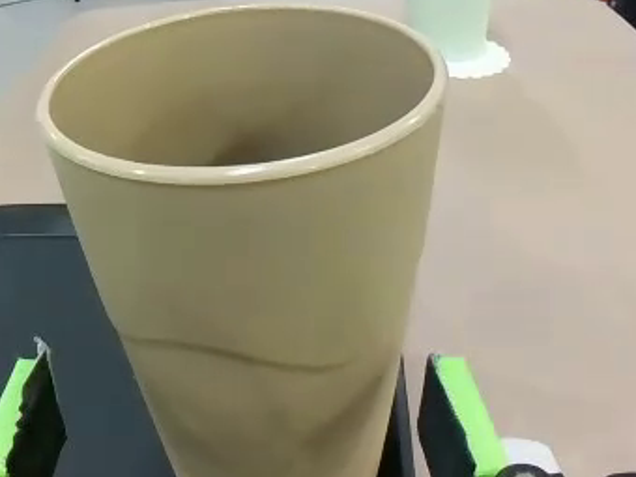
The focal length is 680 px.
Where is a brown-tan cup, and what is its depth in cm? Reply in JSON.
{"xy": [184, 143], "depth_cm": 18.1}
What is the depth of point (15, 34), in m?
3.398
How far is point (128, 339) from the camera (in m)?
0.149
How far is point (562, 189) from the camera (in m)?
0.362
